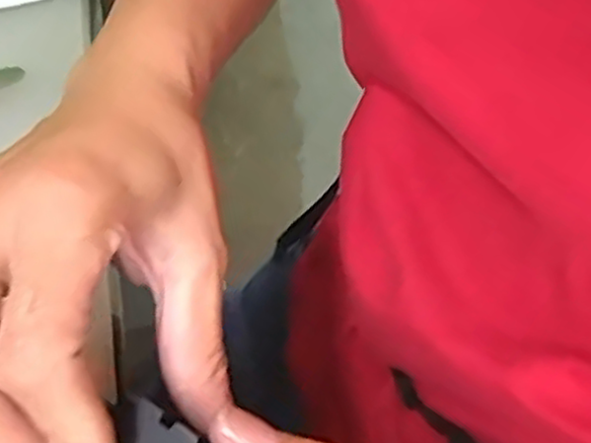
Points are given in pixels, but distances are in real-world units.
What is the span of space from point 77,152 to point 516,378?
0.174m

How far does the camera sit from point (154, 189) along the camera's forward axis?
9.25 inches

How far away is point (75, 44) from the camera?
433mm

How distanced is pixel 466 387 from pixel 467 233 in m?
0.060

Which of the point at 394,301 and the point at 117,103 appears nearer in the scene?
the point at 117,103

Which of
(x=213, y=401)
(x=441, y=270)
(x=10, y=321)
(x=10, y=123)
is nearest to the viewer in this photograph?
(x=10, y=321)

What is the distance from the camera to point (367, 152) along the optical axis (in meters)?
0.360

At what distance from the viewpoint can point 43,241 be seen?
20.4 centimetres

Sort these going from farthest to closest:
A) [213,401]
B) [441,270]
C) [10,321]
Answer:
[441,270], [213,401], [10,321]

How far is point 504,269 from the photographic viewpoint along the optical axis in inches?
11.34

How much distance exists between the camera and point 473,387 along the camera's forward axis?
299 millimetres

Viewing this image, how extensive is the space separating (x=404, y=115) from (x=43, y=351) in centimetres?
20.5

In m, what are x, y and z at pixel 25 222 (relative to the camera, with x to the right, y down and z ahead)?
(-0.075, 0.000, 0.207)

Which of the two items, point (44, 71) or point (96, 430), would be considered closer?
point (96, 430)

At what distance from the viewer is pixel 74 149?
0.721 feet

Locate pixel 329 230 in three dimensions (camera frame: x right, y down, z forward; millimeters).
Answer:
(22, 5, 498)

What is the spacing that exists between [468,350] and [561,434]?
42 millimetres

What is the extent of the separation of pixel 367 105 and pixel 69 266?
0.679 feet

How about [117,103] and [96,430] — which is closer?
[96,430]

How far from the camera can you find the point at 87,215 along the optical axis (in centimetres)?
20.8

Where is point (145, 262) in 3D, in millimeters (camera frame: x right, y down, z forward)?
(-48, 13, 239)

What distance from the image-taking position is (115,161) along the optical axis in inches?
8.81
